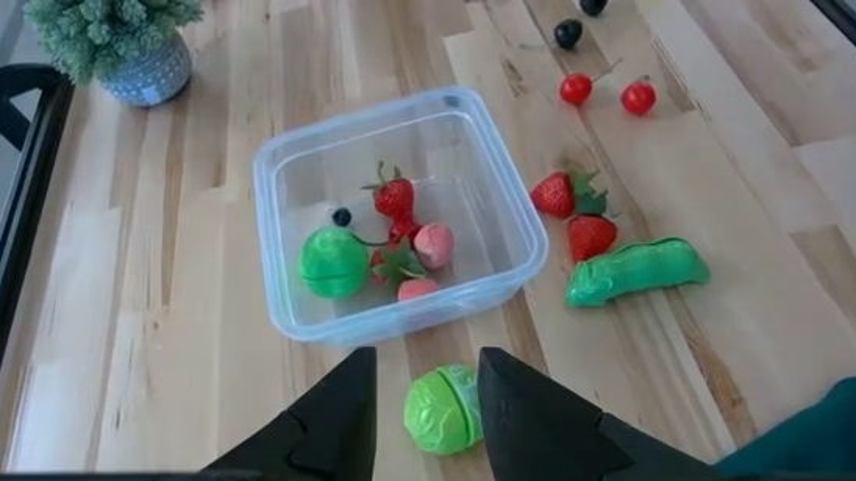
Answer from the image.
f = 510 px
I'm trying to figure out which is closer to the gripper's fingertips, the green pod located at <656, 264> or the round bright green toy fruit located at <441, 403>. Which is it?
a. the round bright green toy fruit
b. the green pod

a

The strawberry located at <591, 228> and the container located at <430, 133>: which one is farther from the gripper's fingertips?
a. the strawberry
b. the container

b

